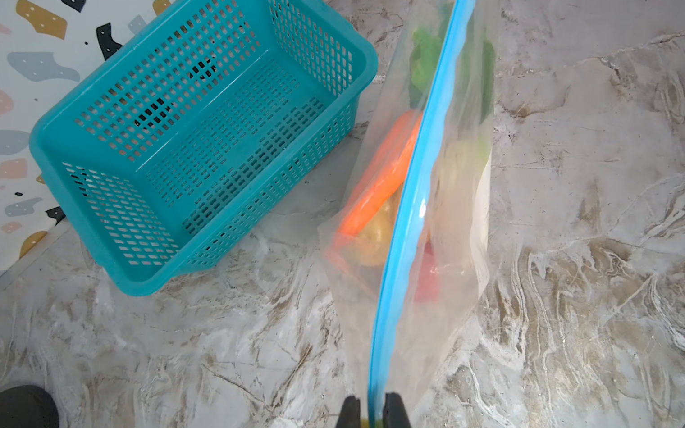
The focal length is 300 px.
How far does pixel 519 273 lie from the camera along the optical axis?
1.103 ft

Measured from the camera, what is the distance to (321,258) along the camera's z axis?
38.9 centimetres

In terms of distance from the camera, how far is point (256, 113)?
47.6 centimetres

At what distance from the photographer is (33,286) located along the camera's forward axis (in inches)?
18.16

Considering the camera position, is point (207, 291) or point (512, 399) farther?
point (207, 291)

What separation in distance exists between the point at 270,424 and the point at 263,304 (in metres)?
0.128

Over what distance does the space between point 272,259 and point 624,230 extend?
0.429 m

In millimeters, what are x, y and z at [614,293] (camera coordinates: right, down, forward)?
(307, 83, 309)

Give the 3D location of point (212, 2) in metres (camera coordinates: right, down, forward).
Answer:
(-0.165, -0.254, 0.436)

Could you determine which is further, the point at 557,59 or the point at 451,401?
the point at 557,59

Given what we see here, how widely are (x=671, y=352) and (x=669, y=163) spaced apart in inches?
8.19

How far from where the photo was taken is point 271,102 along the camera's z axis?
47.9 cm

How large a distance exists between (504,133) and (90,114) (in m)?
0.526

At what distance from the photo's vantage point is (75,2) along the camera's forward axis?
0.391 m

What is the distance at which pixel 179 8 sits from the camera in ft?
1.370

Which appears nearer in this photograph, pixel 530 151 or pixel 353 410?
pixel 353 410

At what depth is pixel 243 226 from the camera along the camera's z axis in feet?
1.282
